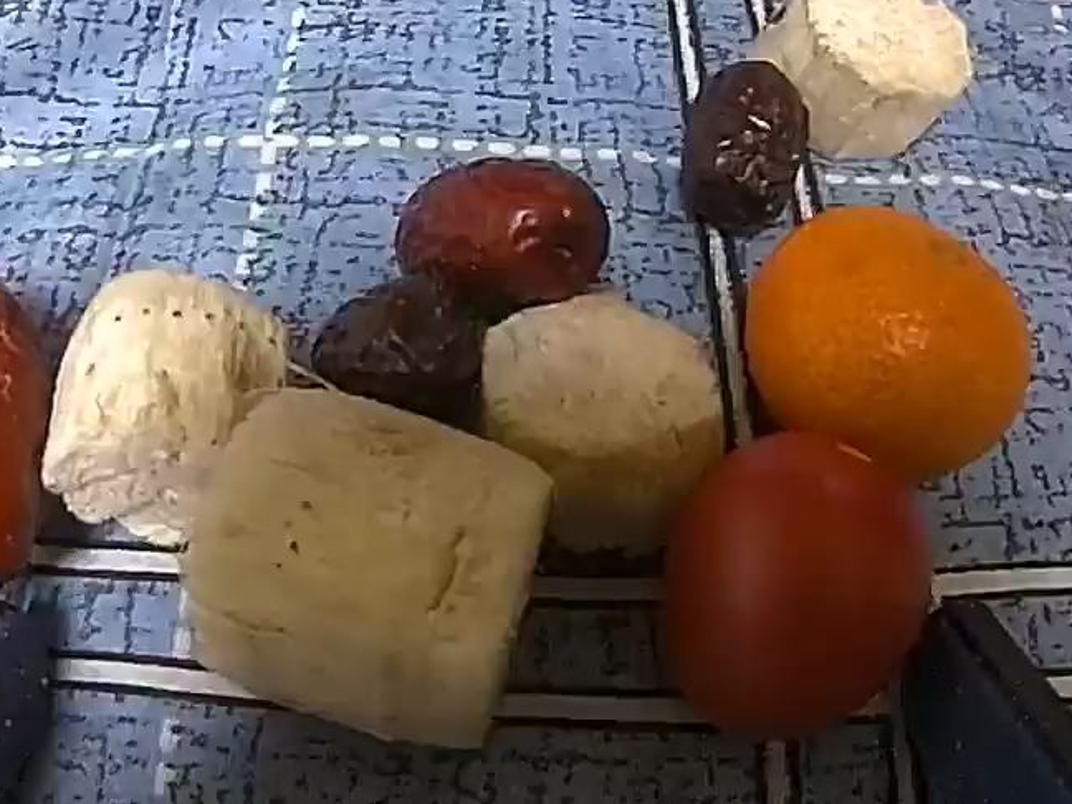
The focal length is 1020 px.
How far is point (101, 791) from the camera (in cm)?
10.1
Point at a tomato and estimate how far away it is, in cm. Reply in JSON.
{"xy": [798, 559], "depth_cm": 9.1}
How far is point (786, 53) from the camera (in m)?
0.153
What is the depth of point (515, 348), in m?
0.115
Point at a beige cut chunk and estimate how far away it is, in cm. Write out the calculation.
Position in the image: (358, 545)
Opposite edges: (195, 516), (522, 612)
Apparent span = √((522 − 195)² + (612 − 516)²) = 341 px
Physical span ≈ 3.0 cm
Distance = focal length × physical span / apparent span = 1020 × 3.0 / 341 = 9.0 cm
